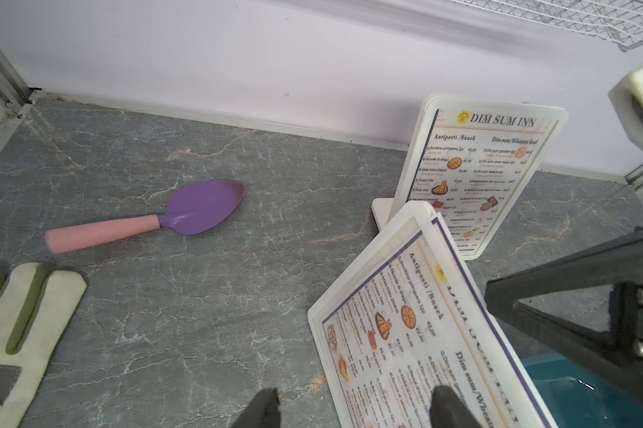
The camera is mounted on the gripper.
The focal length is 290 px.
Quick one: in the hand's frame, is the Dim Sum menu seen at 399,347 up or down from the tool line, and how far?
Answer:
Move 3.5 inches down.
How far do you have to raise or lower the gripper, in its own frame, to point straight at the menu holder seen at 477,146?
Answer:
It's 1.1 inches up.
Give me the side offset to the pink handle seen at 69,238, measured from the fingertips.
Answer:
It's 12.0 inches to the left.
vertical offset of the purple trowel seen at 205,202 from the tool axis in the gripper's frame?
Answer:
It's 2.0 inches down.
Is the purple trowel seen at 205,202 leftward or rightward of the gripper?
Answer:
I'd say left.
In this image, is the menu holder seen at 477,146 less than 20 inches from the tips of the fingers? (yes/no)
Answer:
Yes
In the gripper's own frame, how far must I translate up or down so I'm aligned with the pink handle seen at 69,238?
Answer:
Go 2.2 inches down.
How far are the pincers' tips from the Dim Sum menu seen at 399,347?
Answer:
Looks like 5.8 inches.
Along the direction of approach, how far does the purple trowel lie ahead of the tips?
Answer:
Still 12.4 inches.
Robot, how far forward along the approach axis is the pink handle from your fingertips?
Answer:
8.8 inches forward.
